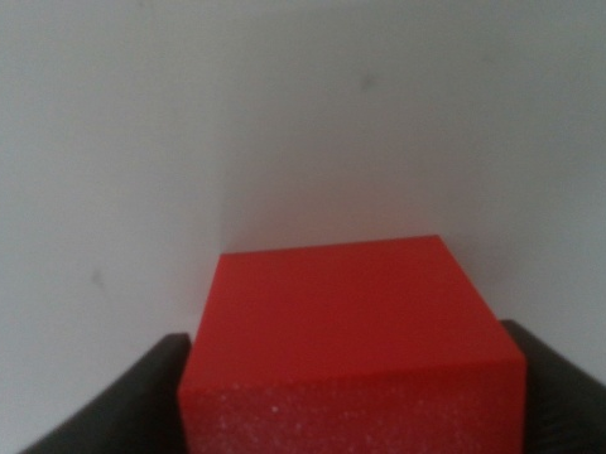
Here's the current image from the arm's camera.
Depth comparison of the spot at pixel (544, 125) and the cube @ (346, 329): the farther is the spot at pixel (544, 125).
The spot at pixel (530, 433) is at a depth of 9.3 cm.
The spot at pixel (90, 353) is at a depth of 13.0 cm.
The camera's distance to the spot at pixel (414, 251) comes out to 12.5 cm.
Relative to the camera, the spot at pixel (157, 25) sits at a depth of 11.0 cm.
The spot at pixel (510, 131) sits 11.7 cm from the camera.
